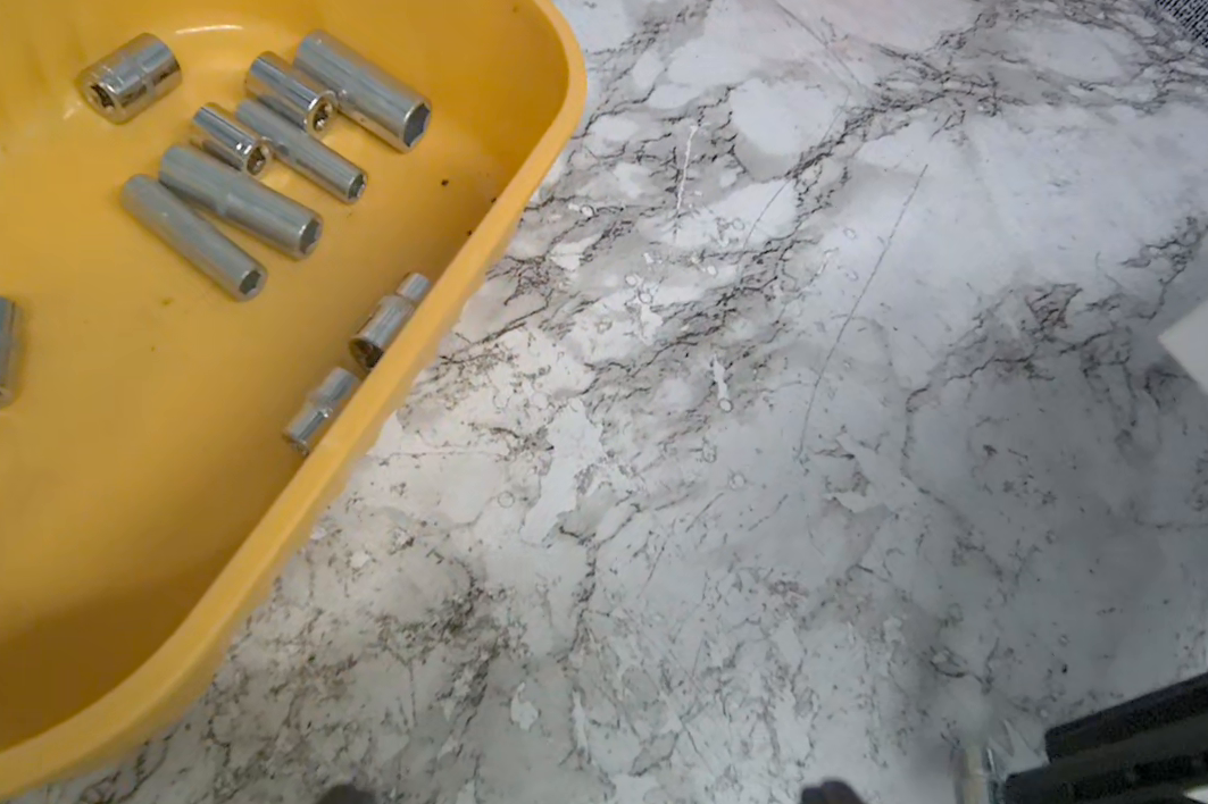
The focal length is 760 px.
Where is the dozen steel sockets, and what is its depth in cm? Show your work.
Position in the image: (226, 186)
Edge pixels: (162, 157), (317, 242)
Size in the image = √((317 - 162)² + (242 - 157)²) = 177 px
Real size ≈ 4.9 cm
Depth = focal length · real size / size in the image = 760 · 4.9 / 177 = 21.0 cm
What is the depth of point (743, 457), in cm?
24.5
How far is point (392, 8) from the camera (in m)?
0.248
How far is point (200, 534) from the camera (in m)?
0.187
